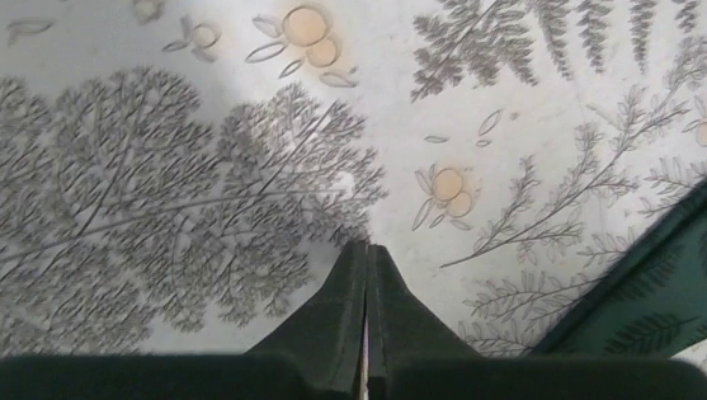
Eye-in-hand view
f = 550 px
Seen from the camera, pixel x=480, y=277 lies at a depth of 170mm.
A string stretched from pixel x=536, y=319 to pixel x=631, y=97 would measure 80mm.
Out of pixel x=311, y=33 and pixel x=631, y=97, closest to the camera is pixel x=311, y=33.
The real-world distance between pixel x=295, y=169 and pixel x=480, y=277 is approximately 69mm.
